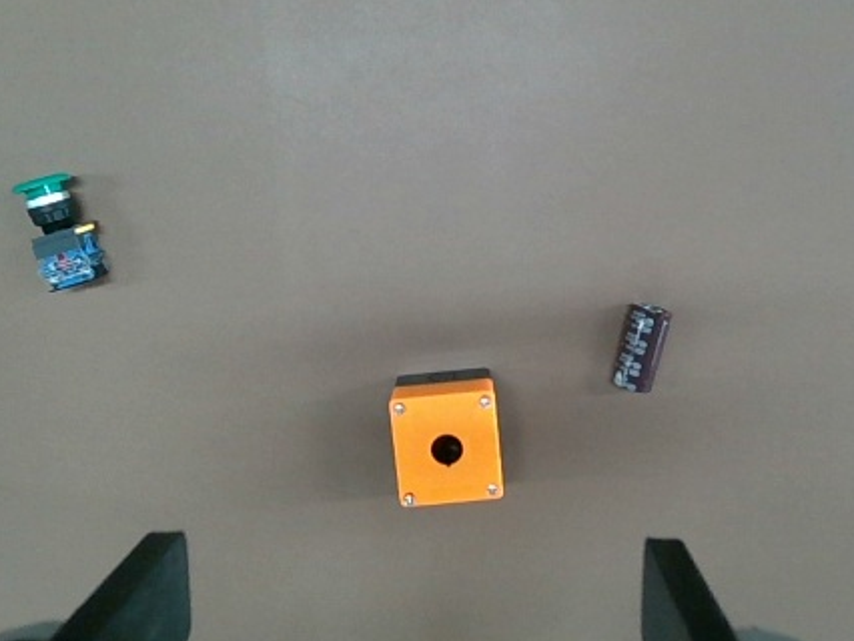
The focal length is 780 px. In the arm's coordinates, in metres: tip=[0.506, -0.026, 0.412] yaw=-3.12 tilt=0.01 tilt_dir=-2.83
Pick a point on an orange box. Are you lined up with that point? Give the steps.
Orange box: at (444, 423)
Going straight down, the gripper lands at: (447, 293)
Offset right in the image ~ -0.002 m
Offset up in the image ~ -0.082 m
Image right, in the arm's axes = (cos(yaw), sin(yaw)) = (cos(-3.12), sin(-3.12)) = (-1.000, -0.022)
Image up, in the arm's axes = (-sin(yaw), cos(yaw)) = (0.022, -1.000)
Move = offset right * image right + offset up * image up = -0.002 * (-1.000, -0.022) + (-0.082) * (0.022, -1.000) = (0.000, 0.082) m
New position = tip + move = (0.506, -0.026) + (0.000, 0.082) = (0.506, 0.056) m
Distance to move = sqrt(0.000**2 + 0.082**2) = 0.082 m
Lined up (within 0.02 m)? 0.082 >= 0.02, so no
